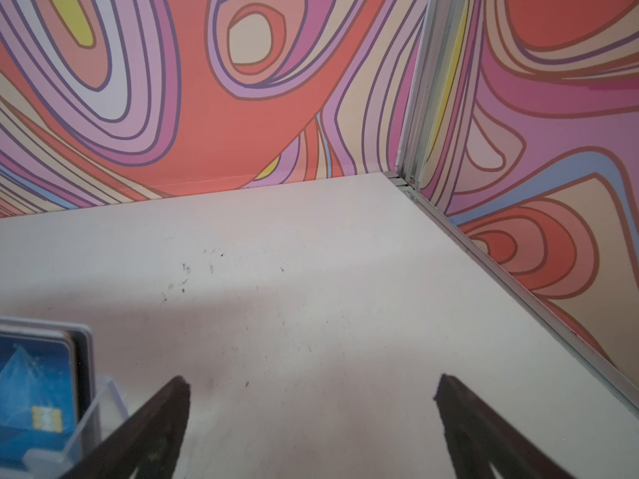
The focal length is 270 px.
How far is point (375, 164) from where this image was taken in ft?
1.618

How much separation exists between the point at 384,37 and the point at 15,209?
583 millimetres

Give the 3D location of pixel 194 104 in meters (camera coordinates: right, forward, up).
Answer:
(-0.175, 0.368, 0.177)

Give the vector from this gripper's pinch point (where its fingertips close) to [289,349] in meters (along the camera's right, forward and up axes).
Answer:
(-0.019, 0.116, -0.031)

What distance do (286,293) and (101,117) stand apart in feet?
1.116

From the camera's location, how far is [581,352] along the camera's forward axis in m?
0.270

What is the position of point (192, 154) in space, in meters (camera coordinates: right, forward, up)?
(-0.194, 0.401, 0.121)

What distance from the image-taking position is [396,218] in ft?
1.165

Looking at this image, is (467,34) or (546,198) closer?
(546,198)

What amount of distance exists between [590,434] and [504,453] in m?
0.180

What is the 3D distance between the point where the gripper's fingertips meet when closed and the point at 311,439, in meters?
0.097

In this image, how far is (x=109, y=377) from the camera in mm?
189

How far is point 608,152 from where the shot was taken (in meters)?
0.241

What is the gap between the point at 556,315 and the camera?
30.2 cm

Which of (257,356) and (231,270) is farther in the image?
(231,270)

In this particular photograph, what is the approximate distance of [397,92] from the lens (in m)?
0.433

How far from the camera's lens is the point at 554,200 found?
28.8cm

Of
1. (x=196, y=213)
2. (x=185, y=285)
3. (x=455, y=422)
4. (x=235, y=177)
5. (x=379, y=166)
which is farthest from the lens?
(x=379, y=166)

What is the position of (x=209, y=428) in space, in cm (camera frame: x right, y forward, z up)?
(-7.0, 16.8, -11.2)

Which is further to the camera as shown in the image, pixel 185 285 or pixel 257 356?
pixel 185 285

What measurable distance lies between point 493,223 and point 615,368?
17.3 centimetres

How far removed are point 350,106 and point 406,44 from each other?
11.1 cm

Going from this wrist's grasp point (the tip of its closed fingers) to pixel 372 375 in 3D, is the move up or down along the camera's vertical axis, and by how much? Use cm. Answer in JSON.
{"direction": "down", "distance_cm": 4.2}

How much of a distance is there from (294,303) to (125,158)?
334mm

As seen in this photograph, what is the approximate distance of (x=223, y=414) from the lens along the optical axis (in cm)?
17.5

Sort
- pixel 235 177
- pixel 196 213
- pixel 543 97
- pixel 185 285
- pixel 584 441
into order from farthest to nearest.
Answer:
pixel 235 177
pixel 196 213
pixel 543 97
pixel 185 285
pixel 584 441

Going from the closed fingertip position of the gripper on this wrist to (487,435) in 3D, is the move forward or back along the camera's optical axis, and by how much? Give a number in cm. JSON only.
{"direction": "back", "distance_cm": 2.4}
